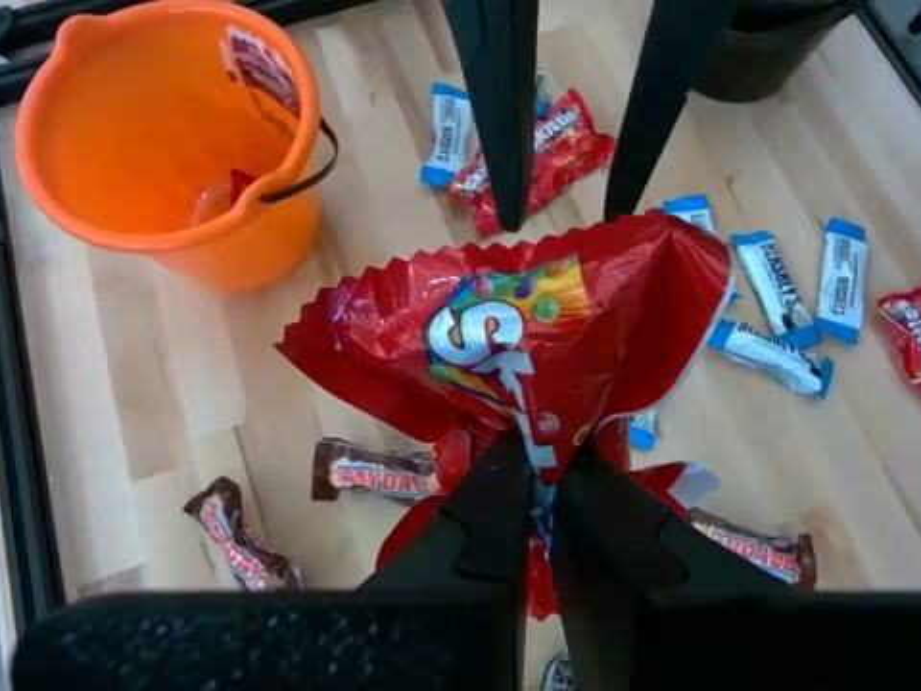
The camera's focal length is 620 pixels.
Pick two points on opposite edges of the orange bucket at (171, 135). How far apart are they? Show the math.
Real size: about 17.2 cm
Edges: (33, 77), (317, 179)
Size in the image = sqrt((317 - 33)^2 + (179 - 77)^2) = 302 px
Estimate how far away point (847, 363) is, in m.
0.44
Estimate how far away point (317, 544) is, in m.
0.41
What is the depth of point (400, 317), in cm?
9.6
